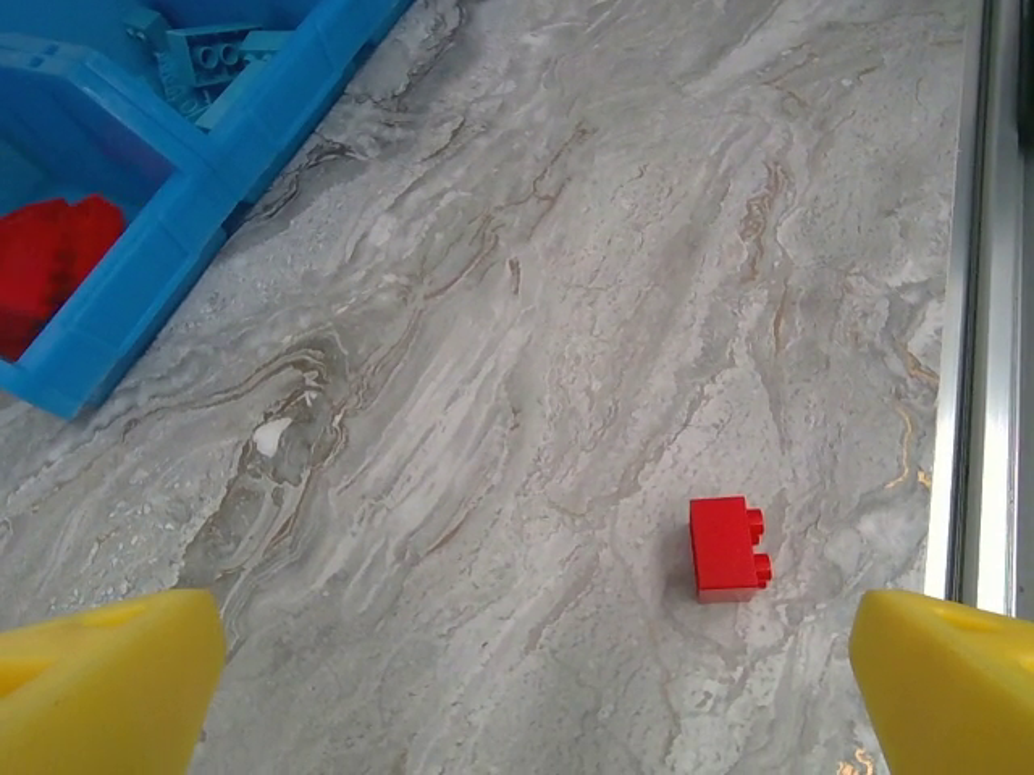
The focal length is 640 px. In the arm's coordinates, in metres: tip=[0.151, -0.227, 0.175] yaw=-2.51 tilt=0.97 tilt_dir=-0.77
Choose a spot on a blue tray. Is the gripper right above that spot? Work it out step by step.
Blue tray: at (88, 125)
Where the gripper would land: (642, 692)
Error right in the picture ≈ -0.268 m
Error up in the picture ≈ 0.277 m
Picture right, in the arm's axes = (cos(yaw), sin(yaw)) = (cos(-2.51), sin(-2.51)) = (-0.807, -0.590)
Picture up, in the arm's axes = (-sin(yaw), cos(yaw)) = (0.590, -0.807)
Move = error right × picture right + error up × picture up = -0.268 × (-0.807, -0.590) + 0.277 × (0.590, -0.807) = (0.380, -0.065) m
Goal = tip + move = (0.151, -0.227) + (0.380, -0.065) = (0.531, -0.292) m
Length of the move = √(0.380² + (-0.065)²) = 0.386 m
Lined up (within 0.02 m)? 0.386 ≥ 0.02, so no
